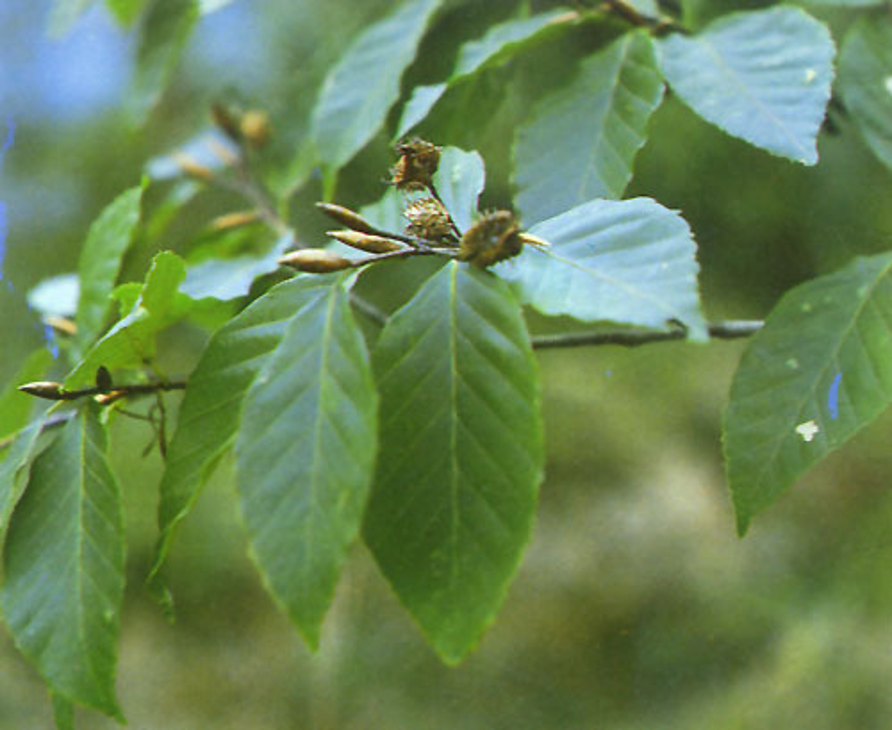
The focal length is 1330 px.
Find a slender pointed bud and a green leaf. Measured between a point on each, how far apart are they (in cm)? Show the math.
Slender pointed bud: at (366, 241), depth ≈ 32.0 cm
Green leaf: at (454, 452), depth ≈ 29.8 cm
Difference in the image plane ≈ 5.3 cm
Depth difference = 32.0 - 29.8 = 2.2 cm
Straight-line distance = sqrt(difference in the image plane^2 + depth difference^2) = sqrt(5.3^2 + 2.2^2) = 5.7 cm
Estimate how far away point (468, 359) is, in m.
0.303
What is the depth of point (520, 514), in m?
0.291
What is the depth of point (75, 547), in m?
0.328
